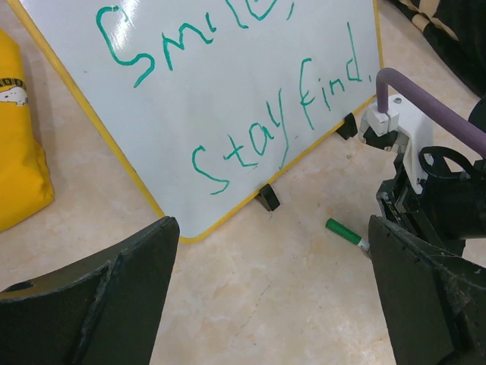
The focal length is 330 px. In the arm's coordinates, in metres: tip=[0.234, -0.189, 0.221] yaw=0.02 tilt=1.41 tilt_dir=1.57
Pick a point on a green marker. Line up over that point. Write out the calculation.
Green marker: pixel (332, 224)
Going straight down, the gripper lands at: (246, 309)
Offset right in the picture ≈ 0.094 m
Offset up in the picture ≈ 0.093 m
Picture right, in the arm's axes = (cos(yaw), sin(yaw)) = (cos(0.02), sin(0.02)) = (1.000, 0.020)
Picture up, in the arm's axes = (-sin(yaw), cos(yaw)) = (-0.020, 1.000)
Move = offset right × picture right + offset up × picture up = 0.094 × (1.000, 0.020) + 0.093 × (-0.020, 1.000) = (0.092, 0.095) m
Target = tip + move = (0.234, -0.189) + (0.092, 0.095) = (0.326, -0.094) m
Length of the move = √(0.092² + 0.095²) = 0.132 m
Lined up to begin with (within 0.02 m)? 0.132 ≥ 0.02, so no
